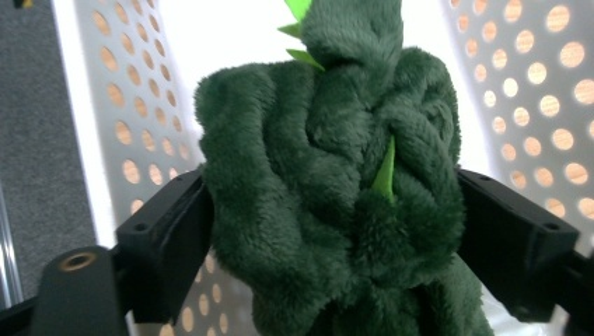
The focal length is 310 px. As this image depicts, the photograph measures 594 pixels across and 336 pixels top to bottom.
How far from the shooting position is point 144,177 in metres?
0.111

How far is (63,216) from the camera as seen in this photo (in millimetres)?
771

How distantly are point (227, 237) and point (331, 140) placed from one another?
37 millimetres

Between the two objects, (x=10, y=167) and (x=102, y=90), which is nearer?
(x=102, y=90)

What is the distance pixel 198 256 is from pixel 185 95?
11.2cm

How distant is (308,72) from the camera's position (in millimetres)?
98

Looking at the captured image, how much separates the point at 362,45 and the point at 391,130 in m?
0.026

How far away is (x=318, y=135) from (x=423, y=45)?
0.123 metres

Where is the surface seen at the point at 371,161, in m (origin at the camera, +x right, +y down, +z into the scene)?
(0.020, -0.002, 0.083)

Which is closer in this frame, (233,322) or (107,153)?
(107,153)

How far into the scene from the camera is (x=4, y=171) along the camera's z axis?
78.3 centimetres

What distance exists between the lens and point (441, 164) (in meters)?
0.076

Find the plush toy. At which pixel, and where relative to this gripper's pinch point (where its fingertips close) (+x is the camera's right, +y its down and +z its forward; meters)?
(329, 161), offset (-0.001, -0.009, -0.032)

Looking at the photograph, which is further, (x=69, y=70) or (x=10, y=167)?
(x=10, y=167)

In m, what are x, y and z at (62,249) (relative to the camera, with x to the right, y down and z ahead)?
(-0.595, 0.207, 0.764)

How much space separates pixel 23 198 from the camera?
77.6cm

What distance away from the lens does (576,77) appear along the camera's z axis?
0.108 meters

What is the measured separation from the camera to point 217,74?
3.94 inches
